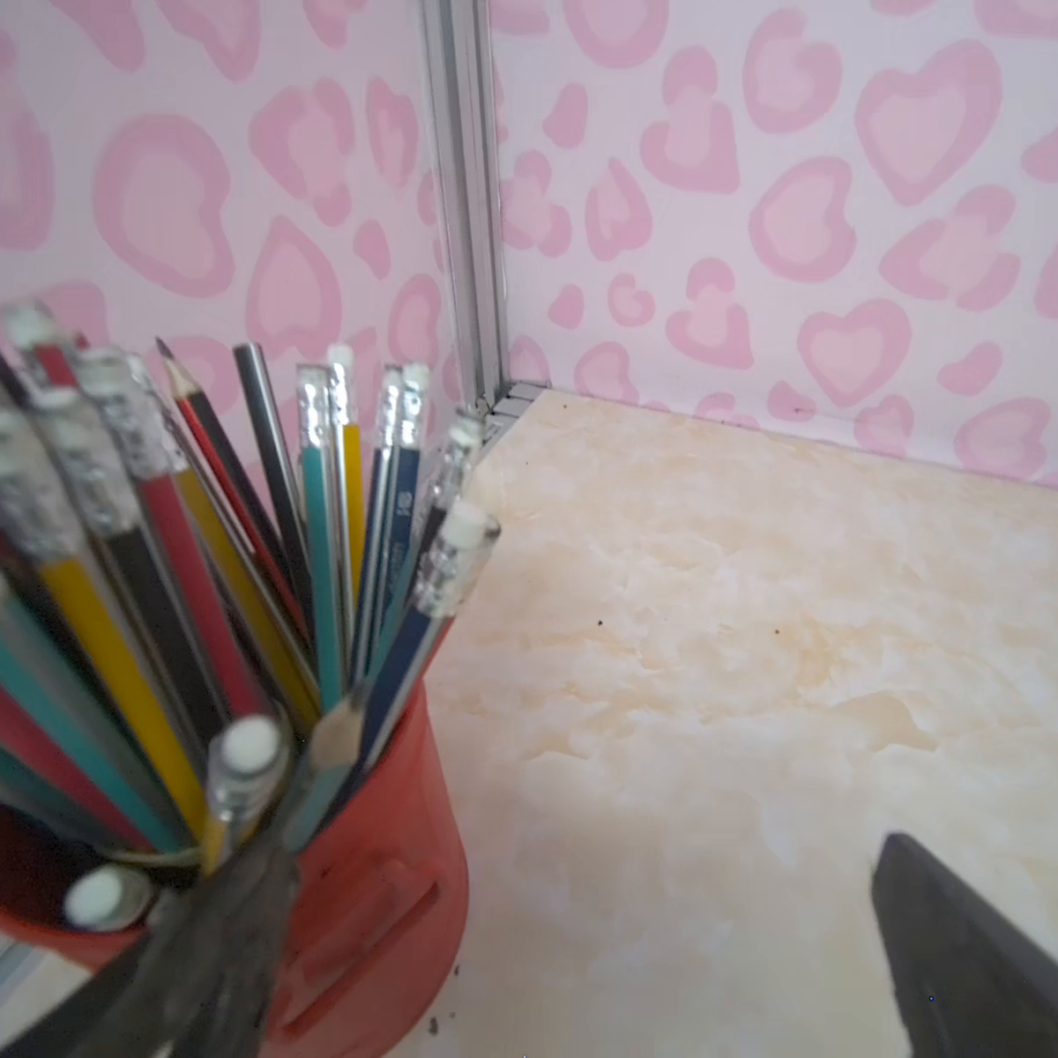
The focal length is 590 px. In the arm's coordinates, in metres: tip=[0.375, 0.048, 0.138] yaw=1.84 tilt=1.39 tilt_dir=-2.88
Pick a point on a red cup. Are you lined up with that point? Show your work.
Red cup: pixel (383, 868)
Going straight down, the gripper lands: below the picture
Offset right in the picture ~ -0.041 m
Offset up in the picture ~ 0.017 m
Picture right, in the arm's axes = (cos(yaw), sin(yaw)) = (cos(1.84), sin(1.84)) = (-0.266, 0.964)
Picture up, in the arm's axes = (-sin(yaw), cos(yaw)) = (-0.964, -0.266)
Move = offset right * picture right + offset up * picture up = -0.041 * (-0.266, 0.964) + 0.017 * (-0.964, -0.266) = (-0.005, -0.044) m
New position = tip + move = (0.375, 0.048) + (-0.005, -0.044) = (0.370, 0.004) m
Distance to move = sqrt((-0.005)**2 + (-0.044)**2) = 0.044 m
Lined up (within 0.02 m)? 0.044 >= 0.02, so no
